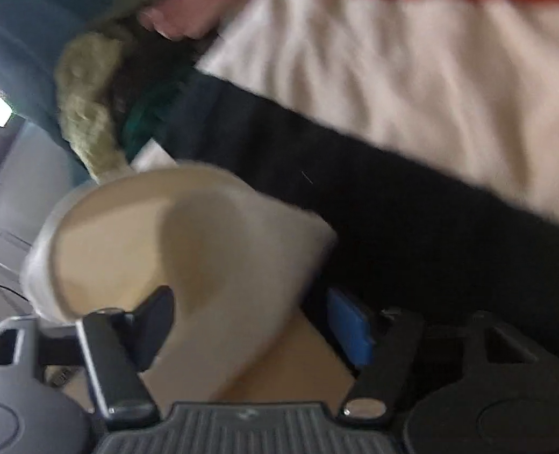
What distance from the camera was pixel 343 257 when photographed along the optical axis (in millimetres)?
178

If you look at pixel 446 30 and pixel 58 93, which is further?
pixel 58 93

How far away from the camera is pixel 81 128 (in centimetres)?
104.2

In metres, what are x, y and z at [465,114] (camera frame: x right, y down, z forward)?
(0.084, -0.049, 0.162)

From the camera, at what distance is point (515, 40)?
0.153 meters

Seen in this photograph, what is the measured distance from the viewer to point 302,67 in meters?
0.281

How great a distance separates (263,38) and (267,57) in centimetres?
3.5

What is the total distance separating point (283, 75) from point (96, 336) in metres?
0.260

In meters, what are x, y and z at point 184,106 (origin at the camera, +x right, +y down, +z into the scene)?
(-0.096, -0.122, 0.387)

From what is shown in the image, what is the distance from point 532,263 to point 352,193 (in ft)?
0.322

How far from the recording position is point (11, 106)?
3.718ft

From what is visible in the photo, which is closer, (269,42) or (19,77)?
(269,42)

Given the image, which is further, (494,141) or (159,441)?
(494,141)

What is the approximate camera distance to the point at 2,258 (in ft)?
4.168

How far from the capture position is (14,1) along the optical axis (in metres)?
1.015

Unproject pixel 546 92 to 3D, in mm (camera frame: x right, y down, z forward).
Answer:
(111, -53, 132)

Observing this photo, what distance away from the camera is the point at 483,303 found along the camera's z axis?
0.119 metres

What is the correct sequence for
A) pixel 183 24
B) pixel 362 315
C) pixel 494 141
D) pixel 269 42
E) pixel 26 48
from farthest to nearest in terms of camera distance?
pixel 26 48 > pixel 183 24 > pixel 269 42 > pixel 494 141 > pixel 362 315

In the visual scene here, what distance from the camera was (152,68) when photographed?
3.228 ft

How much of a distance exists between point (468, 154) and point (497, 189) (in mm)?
24

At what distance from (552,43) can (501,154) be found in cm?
6.3

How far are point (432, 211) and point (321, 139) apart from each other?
0.324ft

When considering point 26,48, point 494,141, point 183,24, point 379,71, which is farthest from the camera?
point 26,48
